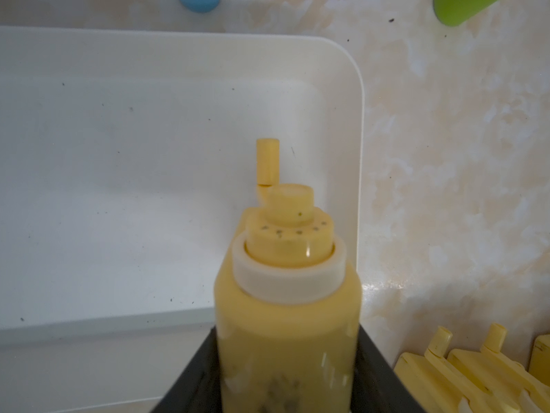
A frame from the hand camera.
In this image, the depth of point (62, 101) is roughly 0.147 m.
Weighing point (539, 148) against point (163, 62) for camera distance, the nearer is point (163, 62).
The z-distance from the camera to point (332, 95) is 0.147 m.
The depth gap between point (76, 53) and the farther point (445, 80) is 0.038 m.
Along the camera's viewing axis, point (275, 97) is 0.154 m out.
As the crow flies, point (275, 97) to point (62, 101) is 0.129 m.
